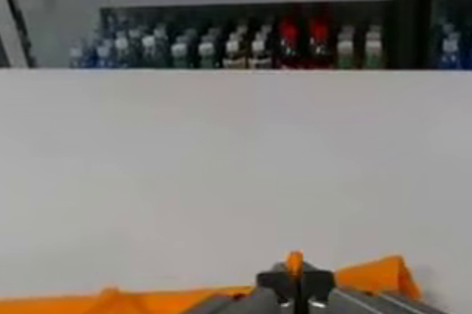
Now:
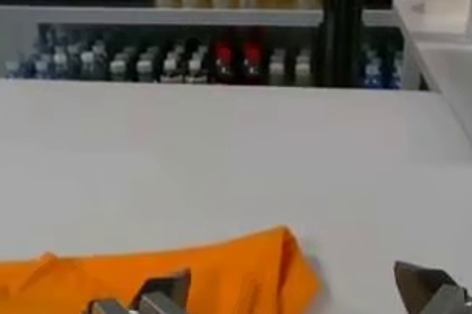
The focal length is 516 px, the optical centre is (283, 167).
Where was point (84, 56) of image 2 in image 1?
[145, 40]
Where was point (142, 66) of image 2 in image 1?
[203, 48]
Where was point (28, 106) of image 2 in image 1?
[86, 99]
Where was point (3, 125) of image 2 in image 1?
[59, 121]
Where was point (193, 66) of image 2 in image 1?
[256, 47]
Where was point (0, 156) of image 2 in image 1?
[55, 158]
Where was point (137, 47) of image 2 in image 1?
[198, 29]
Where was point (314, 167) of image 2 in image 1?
[414, 170]
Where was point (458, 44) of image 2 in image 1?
out of view
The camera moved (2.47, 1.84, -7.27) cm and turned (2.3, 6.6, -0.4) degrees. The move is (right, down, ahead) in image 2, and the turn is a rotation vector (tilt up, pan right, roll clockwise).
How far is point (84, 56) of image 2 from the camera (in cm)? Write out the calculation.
In image 1: (145, 40)
Lens distortion: small
Without the rotation = (145, 40) rotated by (-2.3, -6.6, 0.4) degrees = (81, 56)
Disparity in x = 81 - 84 = -3 px, too small to triangulate
Depth by eye ≈ 136.4 cm
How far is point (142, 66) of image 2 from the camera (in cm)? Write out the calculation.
In image 1: (203, 48)
Lens distortion: small
Without the rotation = (203, 48) rotated by (-2.3, -6.6, 0.4) degrees = (142, 66)
Disparity in x = 142 - 142 = 0 px, too small to triangulate
Depth by eye ≈ 136.8 cm
